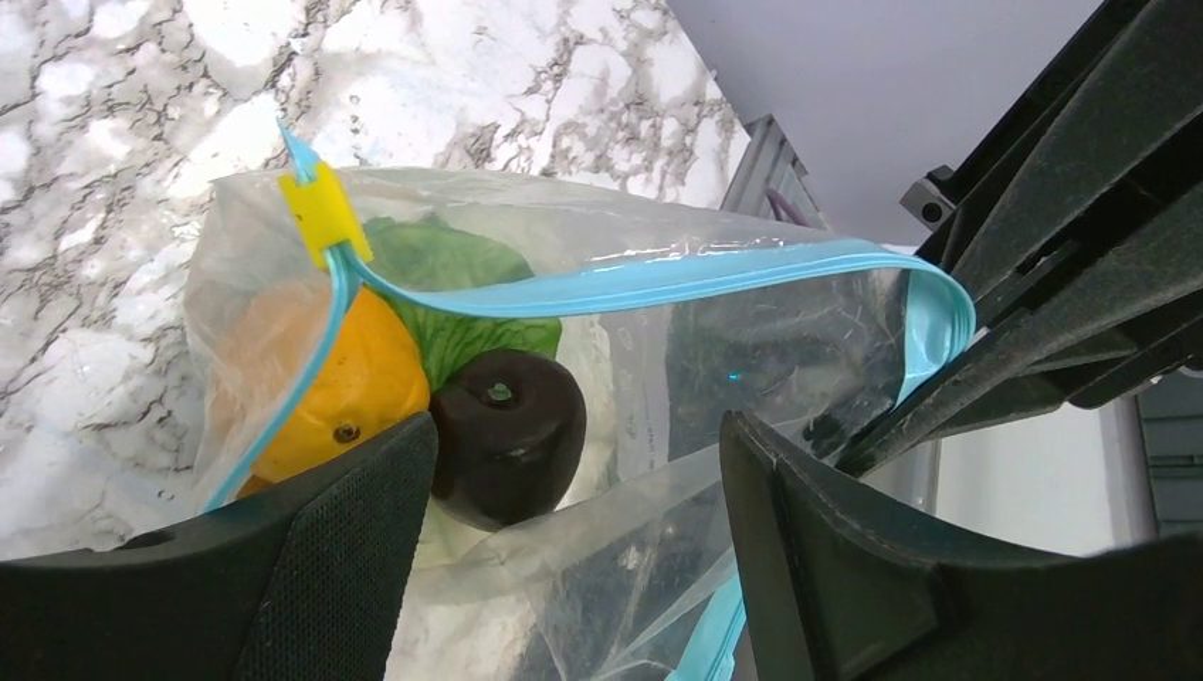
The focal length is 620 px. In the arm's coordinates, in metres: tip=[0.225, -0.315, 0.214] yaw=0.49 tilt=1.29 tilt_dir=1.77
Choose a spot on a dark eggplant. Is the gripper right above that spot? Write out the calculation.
Dark eggplant: at (505, 426)
Where the gripper would land: (508, 437)
Error right in the picture ~ 0.000 m
Error up in the picture ~ 0.004 m
Picture right, in the arm's axes = (cos(yaw), sin(yaw)) = (cos(0.49), sin(0.49)) = (0.882, 0.471)
Picture up, in the arm's axes = (-sin(yaw), cos(yaw)) = (-0.471, 0.882)
Move = error right * picture right + error up * picture up = 0.000 * (0.882, 0.471) + 0.004 * (-0.471, 0.882) = (-0.002, 0.004) m
Target = tip + move = (0.225, -0.315) + (-0.002, 0.004) = (0.223, -0.311) m
Distance to move = sqrt((-0.002)**2 + 0.004**2) = 0.004 m
Lined up (within 0.02 m)? 0.004 < 0.02, so yes
